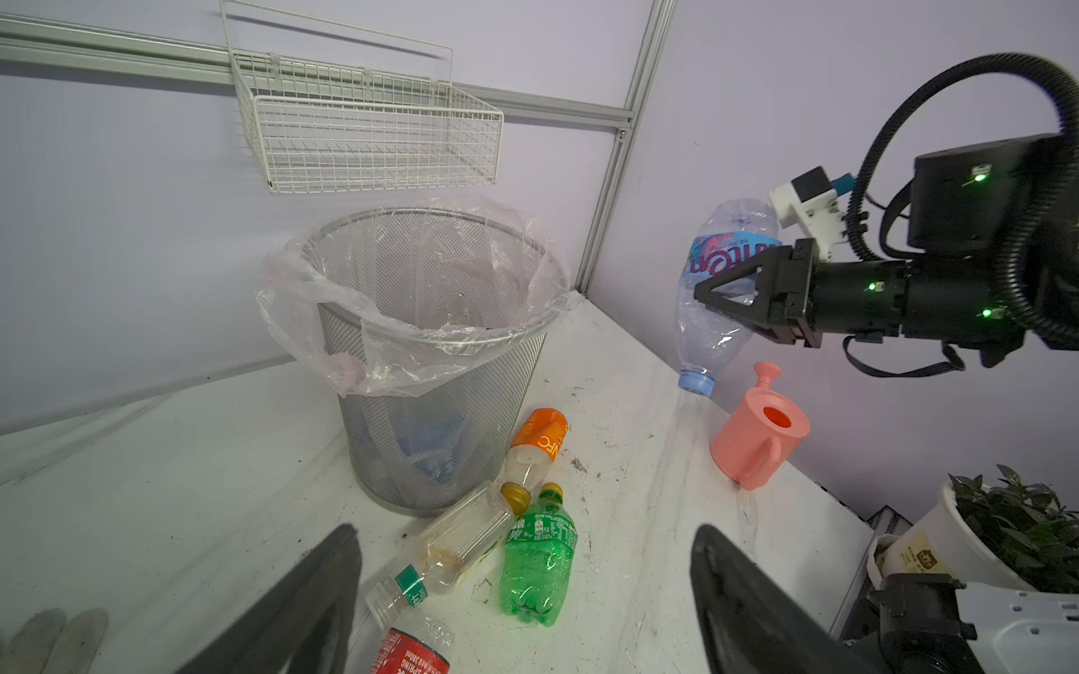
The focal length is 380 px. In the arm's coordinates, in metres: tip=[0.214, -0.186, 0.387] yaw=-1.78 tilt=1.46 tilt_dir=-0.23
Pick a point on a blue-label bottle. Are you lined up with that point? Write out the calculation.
Blue-label bottle: at (710, 338)
Spot straight below the gripper: below the picture
Gap right in the picture ≈ 0.201 m
Gap up in the picture ≈ 0.257 m
Picture right, in the arm's axes = (cos(yaw), sin(yaw)) = (cos(-1.78), sin(-1.78)) = (-0.208, -0.978)
Picture up, in the arm's axes = (-sin(yaw), cos(yaw)) = (0.978, -0.208)
Move = gap right * picture right + gap up * picture up = 0.201 * (-0.208, -0.978) + 0.257 * (0.978, -0.208) = (0.210, -0.250) m
New position = tip + move = (0.214, -0.186) + (0.210, -0.250) = (0.424, -0.436) m
Length of the move = sqrt(0.210^2 + (-0.250)^2) = 0.326 m
Lined up (within 0.02 m)? 0.326 >= 0.02, so no
